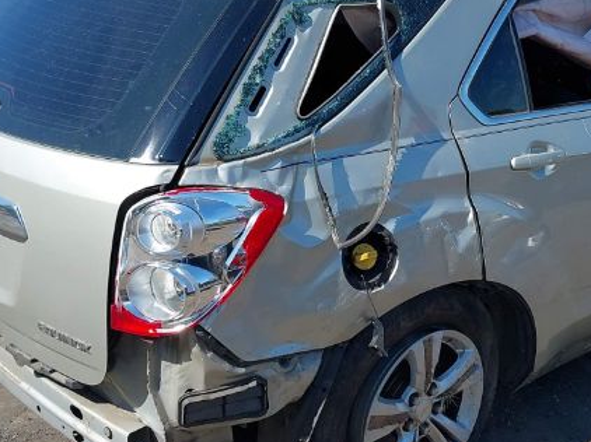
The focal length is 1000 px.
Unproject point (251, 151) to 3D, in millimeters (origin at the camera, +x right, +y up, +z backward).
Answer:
(-118, 189, -2754)

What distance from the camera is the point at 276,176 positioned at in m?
2.76

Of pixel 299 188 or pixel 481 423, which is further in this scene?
pixel 481 423

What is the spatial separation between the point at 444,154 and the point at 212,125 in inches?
30.7

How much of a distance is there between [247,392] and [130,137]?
0.77 metres

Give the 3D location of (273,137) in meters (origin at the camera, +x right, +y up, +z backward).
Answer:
(-0.06, 0.23, -2.80)

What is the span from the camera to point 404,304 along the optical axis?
10.2 feet

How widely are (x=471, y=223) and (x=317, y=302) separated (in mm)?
622

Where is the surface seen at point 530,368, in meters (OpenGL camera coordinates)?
(0.86, -0.54, -3.63)

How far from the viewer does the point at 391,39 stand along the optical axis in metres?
3.10

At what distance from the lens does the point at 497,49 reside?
11.0ft

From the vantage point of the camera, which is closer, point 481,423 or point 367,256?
point 367,256

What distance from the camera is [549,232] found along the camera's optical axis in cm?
339

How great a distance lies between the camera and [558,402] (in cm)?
414

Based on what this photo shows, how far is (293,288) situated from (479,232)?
0.72m

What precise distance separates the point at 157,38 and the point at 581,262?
1687 mm

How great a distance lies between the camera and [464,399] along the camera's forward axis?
346cm

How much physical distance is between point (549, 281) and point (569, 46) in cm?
90

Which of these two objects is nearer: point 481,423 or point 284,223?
point 284,223

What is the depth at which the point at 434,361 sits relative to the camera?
328cm

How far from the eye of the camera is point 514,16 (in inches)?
136
